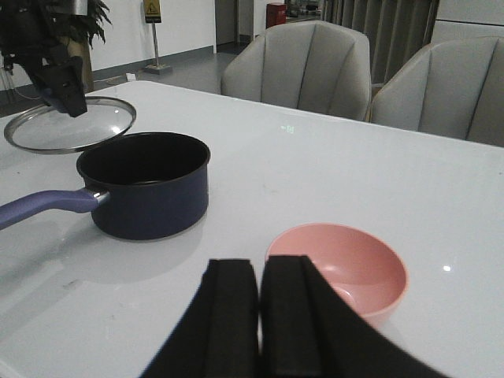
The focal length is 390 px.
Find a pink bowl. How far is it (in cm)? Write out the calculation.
Position in the image: (363, 269)
Edge pixels: (293, 227), (400, 299)
Apparent span = √((400 − 293)² + (299 − 227)²) = 129 px
Physical span ≈ 12.9 cm
Distance = focal length × physical span ÷ apparent span = 390 × 12.9 ÷ 129 = 39.0 cm
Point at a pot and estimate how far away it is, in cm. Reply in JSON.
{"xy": [146, 190], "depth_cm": 45.0}
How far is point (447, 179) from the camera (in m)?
0.658
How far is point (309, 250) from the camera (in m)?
0.437
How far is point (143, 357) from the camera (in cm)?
34.7
